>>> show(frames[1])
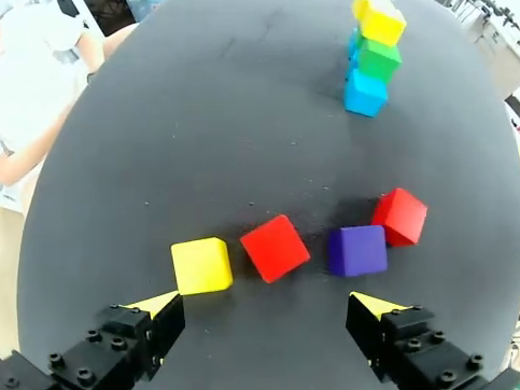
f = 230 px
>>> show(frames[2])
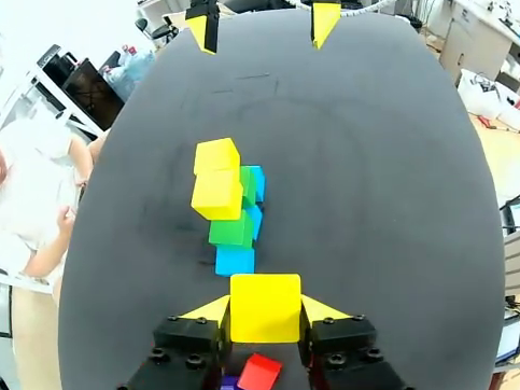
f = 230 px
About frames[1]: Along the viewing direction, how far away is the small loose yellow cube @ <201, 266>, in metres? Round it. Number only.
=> 0.12
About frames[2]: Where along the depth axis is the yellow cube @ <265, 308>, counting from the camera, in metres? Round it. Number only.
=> 0.09
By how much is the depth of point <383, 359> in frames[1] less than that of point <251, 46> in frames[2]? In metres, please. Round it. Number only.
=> 0.35
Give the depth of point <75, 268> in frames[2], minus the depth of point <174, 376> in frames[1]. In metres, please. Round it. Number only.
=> 0.14
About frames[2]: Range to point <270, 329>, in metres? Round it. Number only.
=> 0.08
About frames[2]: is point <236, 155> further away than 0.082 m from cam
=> Yes.
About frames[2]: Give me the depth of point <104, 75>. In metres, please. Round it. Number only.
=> 1.37
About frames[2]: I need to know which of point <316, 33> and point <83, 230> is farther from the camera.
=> point <83, 230>
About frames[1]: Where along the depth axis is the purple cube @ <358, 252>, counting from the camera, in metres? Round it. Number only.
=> 0.12
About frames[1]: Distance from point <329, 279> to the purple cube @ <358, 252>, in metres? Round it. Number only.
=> 0.04
